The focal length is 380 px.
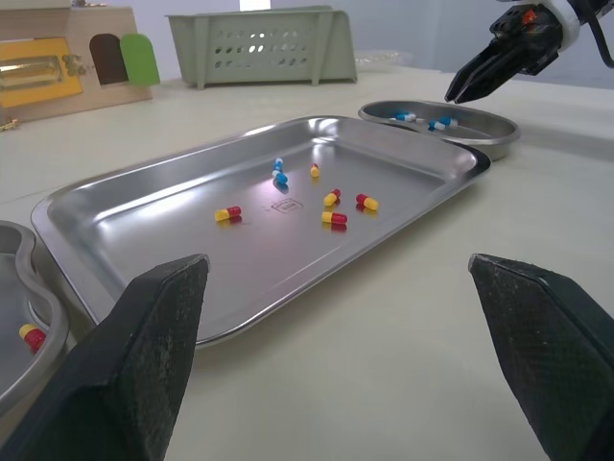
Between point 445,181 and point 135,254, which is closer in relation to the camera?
point 135,254

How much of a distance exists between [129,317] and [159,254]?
18.5 centimetres

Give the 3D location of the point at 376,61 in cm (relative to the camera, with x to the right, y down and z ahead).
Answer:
(13.7, -34.0, 75.3)

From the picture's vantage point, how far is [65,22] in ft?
1.60

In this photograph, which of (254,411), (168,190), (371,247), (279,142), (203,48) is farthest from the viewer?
(203,48)

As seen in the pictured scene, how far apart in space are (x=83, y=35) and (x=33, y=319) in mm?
475

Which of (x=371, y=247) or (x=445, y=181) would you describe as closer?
(x=371, y=247)

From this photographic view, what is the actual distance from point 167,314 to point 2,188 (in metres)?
0.35

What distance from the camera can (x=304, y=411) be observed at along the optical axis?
14.7 cm

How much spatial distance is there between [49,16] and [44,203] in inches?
14.66

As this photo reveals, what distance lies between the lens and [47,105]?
50.7 cm

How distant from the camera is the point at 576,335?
2.50 inches

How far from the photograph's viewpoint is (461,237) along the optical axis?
24.6 centimetres

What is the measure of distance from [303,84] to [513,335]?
659 millimetres

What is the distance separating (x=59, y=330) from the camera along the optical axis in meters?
0.15

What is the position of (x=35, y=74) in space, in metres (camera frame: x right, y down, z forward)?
(-0.354, -0.204, 0.484)

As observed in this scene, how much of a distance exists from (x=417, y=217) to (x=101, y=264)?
0.20 meters

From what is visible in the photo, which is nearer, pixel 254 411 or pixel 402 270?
pixel 254 411

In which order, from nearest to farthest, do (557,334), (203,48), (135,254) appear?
1. (557,334)
2. (135,254)
3. (203,48)

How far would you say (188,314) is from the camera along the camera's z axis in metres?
0.09

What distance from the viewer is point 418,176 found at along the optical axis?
325 mm

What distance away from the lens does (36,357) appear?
0.450 feet

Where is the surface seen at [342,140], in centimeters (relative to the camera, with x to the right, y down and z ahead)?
(3.5, -9.4, 39.3)
